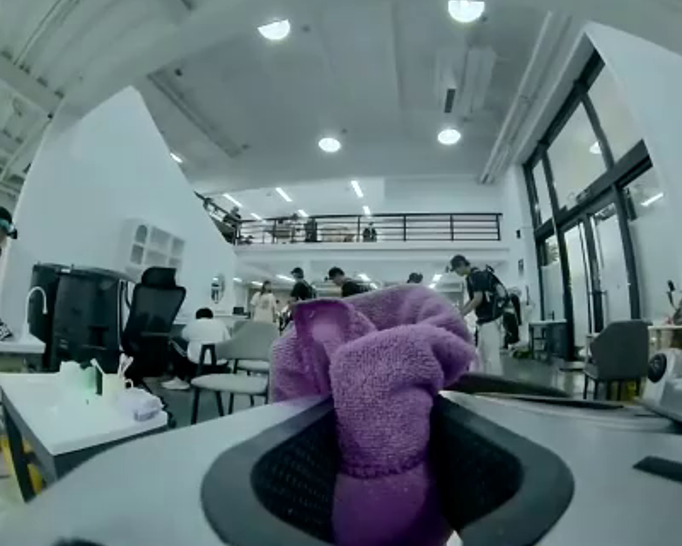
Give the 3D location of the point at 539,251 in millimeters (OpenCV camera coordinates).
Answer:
(3814, -396, 4080)

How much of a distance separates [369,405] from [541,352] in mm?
5080

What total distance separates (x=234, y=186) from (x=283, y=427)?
20.818 feet

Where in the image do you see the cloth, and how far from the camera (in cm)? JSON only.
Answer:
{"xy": [374, 398], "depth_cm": 8.8}

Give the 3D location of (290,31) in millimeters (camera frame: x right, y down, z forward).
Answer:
(-856, -3478, 2906)

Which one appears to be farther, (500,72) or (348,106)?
(348,106)

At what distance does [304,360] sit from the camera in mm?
109

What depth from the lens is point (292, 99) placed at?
406.6 centimetres

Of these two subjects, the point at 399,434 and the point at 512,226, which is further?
the point at 512,226

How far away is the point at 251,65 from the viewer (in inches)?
133.08

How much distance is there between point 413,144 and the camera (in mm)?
4910

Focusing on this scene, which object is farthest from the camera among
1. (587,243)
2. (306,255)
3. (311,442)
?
(306,255)

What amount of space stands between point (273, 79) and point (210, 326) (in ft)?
12.774

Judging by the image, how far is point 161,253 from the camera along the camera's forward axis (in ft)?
10.539

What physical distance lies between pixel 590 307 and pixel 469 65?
4190 millimetres

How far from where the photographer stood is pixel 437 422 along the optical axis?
0.088 m

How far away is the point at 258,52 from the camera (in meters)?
3.169

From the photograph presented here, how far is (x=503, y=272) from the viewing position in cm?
494.0
